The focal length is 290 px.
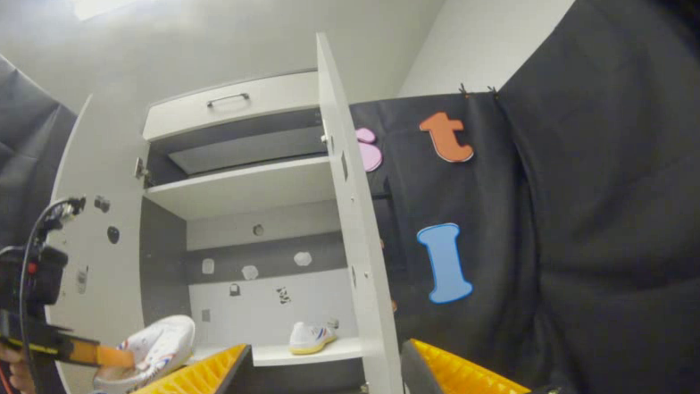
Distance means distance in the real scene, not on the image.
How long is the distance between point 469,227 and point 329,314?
0.66 meters

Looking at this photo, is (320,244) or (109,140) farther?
(320,244)

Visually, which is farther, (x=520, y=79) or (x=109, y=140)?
(x=520, y=79)

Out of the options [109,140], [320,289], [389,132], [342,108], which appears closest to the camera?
[342,108]

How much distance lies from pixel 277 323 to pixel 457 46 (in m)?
2.09

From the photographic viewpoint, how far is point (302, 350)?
49.8 cm

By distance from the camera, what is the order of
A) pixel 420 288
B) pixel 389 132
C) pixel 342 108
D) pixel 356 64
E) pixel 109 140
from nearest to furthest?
pixel 342 108
pixel 109 140
pixel 420 288
pixel 389 132
pixel 356 64

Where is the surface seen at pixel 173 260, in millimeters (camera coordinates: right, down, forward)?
(-520, 202, 709)

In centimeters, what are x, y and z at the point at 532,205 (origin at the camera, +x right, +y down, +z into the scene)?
(80.2, 1.5, 107.3)

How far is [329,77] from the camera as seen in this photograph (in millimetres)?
429

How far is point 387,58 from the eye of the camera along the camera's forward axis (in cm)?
235.6

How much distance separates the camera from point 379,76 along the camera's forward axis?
2588 mm

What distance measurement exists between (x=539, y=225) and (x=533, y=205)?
0.332 feet

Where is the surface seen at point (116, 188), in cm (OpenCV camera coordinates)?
(-52.7, -4.2, 49.4)

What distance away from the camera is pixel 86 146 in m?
0.39

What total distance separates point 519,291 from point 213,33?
2555 millimetres

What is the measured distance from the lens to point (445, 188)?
1.12m

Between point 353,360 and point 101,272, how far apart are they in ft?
2.32

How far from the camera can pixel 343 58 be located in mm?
2276

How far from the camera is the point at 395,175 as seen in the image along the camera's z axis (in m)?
1.16

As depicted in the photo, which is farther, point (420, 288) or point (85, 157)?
point (420, 288)

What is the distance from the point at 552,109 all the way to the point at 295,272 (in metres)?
1.20

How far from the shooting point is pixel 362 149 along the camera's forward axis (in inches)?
47.60
